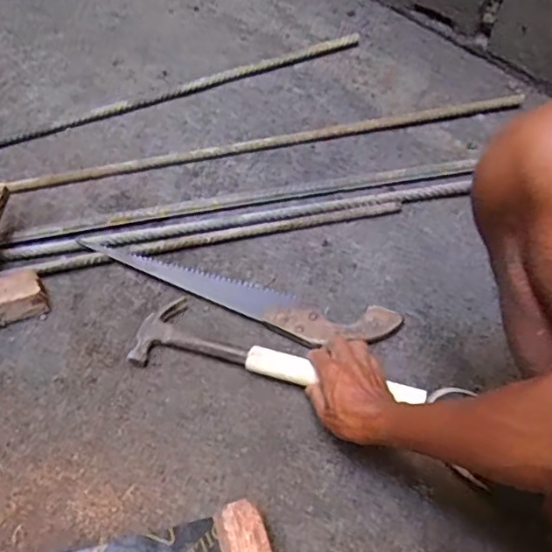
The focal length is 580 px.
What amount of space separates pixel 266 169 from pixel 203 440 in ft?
1.484

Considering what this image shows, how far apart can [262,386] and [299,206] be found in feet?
0.964

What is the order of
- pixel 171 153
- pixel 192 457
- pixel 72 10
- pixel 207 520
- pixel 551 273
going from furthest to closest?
pixel 72 10 → pixel 171 153 → pixel 192 457 → pixel 207 520 → pixel 551 273

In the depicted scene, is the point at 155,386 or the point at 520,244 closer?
the point at 520,244

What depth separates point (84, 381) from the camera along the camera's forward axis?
0.736 metres

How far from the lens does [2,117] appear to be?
1006mm

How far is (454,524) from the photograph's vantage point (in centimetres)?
63.9

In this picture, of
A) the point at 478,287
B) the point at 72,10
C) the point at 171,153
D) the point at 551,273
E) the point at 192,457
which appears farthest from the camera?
the point at 72,10

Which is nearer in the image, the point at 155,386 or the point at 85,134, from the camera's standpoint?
the point at 155,386

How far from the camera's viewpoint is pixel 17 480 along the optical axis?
0.664 m

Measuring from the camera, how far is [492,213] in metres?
0.461

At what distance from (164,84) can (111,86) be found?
0.095 meters

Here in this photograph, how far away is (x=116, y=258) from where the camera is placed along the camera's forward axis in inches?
32.29

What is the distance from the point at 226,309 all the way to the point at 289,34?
0.618m

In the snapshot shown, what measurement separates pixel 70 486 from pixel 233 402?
214 mm

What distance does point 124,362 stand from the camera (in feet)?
2.458

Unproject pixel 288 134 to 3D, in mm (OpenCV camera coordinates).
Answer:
(20, -237, 986)

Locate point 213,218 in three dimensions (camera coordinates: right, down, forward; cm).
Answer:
(-9.3, -8.6, 87.2)

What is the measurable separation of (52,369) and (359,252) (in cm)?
45.3

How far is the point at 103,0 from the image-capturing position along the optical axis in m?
1.161

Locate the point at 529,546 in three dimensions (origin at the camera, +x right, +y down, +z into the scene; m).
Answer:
(0.269, 0.288, 0.621)

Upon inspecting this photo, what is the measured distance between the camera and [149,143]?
0.979m

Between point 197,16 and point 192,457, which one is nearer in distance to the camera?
point 192,457
